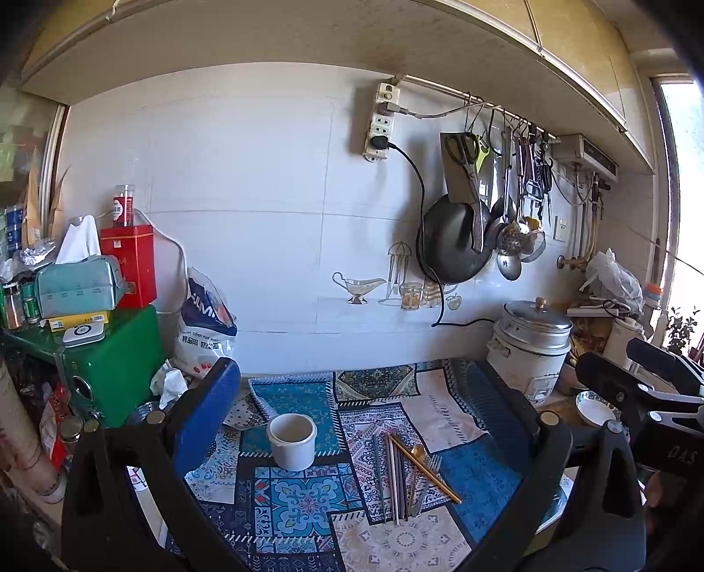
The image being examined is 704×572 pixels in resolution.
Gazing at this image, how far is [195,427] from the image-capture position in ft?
0.236

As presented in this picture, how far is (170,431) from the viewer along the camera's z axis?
0.205ft

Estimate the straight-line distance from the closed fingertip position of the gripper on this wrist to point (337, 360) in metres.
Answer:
0.601

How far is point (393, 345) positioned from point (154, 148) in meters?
0.821

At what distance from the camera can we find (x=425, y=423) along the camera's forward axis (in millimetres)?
588

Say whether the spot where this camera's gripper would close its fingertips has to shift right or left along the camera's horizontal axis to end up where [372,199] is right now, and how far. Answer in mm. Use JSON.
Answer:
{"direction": "right", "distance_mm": 47}

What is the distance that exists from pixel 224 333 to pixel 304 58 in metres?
0.652

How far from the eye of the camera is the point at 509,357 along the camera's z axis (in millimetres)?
614

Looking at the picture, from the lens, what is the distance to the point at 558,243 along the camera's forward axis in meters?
0.771

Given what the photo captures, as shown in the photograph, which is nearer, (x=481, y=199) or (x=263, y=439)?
(x=263, y=439)

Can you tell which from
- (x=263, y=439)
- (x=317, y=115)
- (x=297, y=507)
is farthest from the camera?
(x=317, y=115)

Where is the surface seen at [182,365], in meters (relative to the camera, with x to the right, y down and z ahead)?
(-0.397, 0.192, 0.521)

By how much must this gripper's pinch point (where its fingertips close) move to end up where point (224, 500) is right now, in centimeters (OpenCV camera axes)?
(-22.5, 34.7, 19.0)

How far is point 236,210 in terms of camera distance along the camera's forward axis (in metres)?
0.559

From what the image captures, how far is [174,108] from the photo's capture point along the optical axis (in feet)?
1.481

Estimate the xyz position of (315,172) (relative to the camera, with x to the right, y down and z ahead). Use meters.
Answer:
(-0.085, -0.250, 0.573)

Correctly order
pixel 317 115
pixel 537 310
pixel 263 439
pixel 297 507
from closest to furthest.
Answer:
pixel 297 507 → pixel 263 439 → pixel 317 115 → pixel 537 310

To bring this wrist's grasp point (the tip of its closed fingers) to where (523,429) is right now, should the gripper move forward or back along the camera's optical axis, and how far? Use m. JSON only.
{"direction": "back", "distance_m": 0.066}

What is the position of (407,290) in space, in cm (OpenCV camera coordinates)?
(14.2, 1.7, 69.2)

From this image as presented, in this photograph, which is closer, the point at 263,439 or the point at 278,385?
the point at 263,439

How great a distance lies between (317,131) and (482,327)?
2.394ft

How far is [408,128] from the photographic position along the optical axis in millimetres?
579

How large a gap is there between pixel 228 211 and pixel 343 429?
0.564m

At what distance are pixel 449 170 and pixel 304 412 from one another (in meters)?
0.677

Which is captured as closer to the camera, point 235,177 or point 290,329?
point 235,177

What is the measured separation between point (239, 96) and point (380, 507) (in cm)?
90.2

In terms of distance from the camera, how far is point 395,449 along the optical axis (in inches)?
19.77
